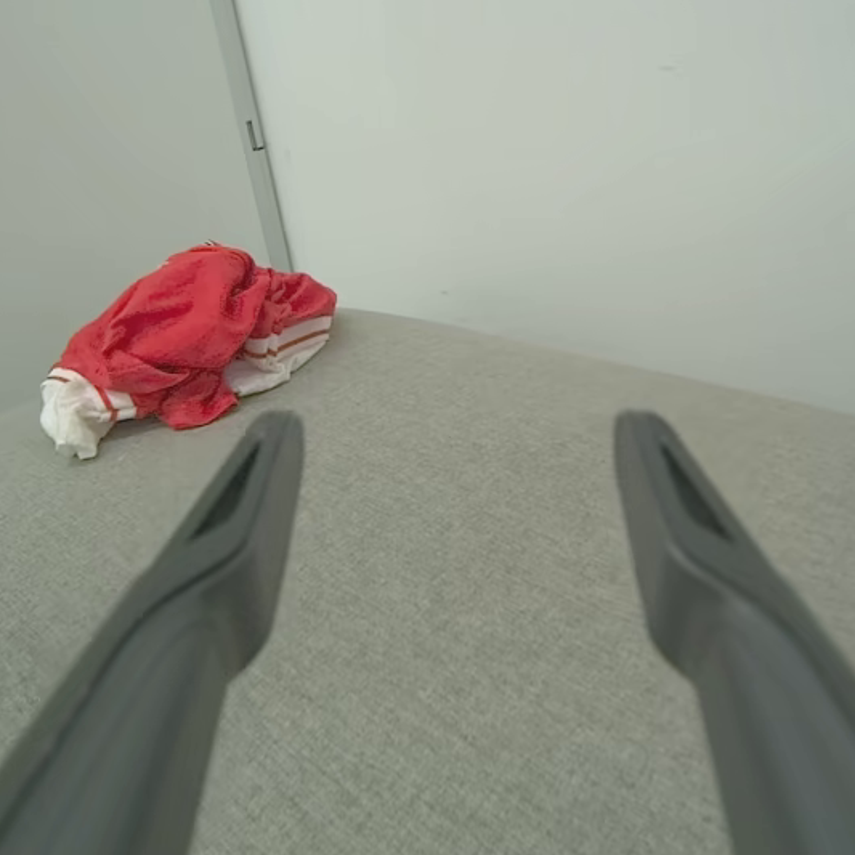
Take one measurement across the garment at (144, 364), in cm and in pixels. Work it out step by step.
True size: about 19.3 cm
Edges: (38, 421), (310, 276)
Size in the image = sqrt((310 - 38)^2 + (421 - 276)^2) = 308 px
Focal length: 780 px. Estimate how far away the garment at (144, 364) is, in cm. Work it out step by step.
Depth = focal length * true size / size in the image = 780 * 19.3 / 308 = 48.9 cm
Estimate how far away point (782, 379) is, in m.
0.630
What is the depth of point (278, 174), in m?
0.988
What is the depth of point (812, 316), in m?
0.596
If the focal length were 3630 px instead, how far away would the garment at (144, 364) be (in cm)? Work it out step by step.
Depth = focal length * true size / size in the image = 3630 * 19.3 / 308 = 227.5 cm
